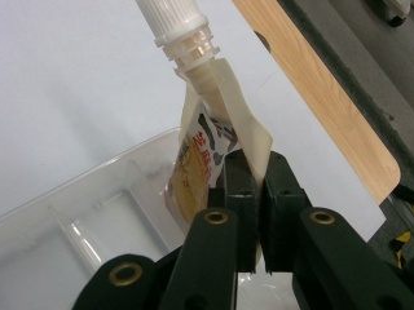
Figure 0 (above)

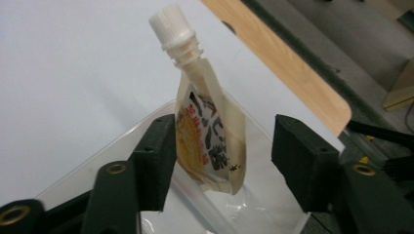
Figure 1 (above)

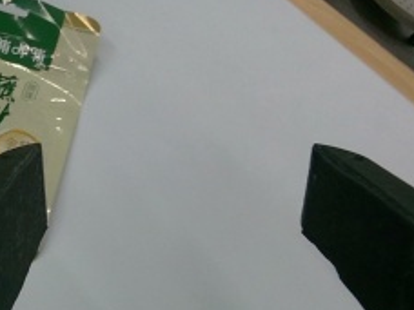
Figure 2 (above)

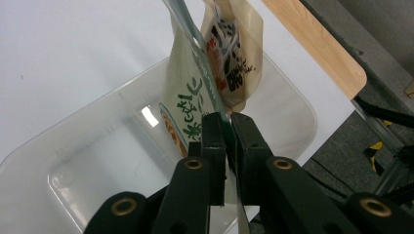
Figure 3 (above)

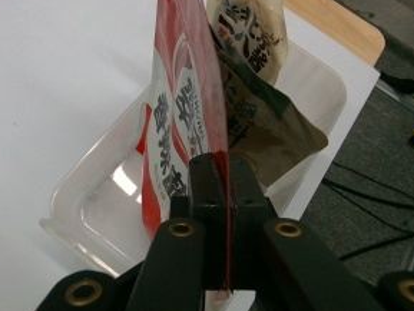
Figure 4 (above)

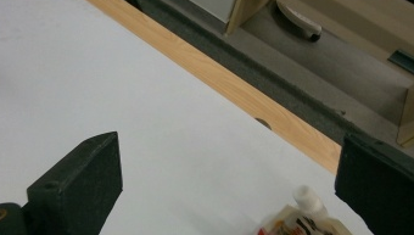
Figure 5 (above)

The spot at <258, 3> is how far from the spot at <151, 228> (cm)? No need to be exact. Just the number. 175
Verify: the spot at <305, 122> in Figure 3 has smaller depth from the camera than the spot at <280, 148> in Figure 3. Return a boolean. true
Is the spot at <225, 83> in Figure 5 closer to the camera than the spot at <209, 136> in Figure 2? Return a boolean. false
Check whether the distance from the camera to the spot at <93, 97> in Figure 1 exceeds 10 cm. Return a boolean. true
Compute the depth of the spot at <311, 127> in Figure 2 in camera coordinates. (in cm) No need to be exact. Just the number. 33
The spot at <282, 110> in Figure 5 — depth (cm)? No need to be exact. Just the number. 52
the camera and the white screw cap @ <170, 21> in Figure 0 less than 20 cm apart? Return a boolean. true
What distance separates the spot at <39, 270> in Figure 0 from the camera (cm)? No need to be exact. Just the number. 20
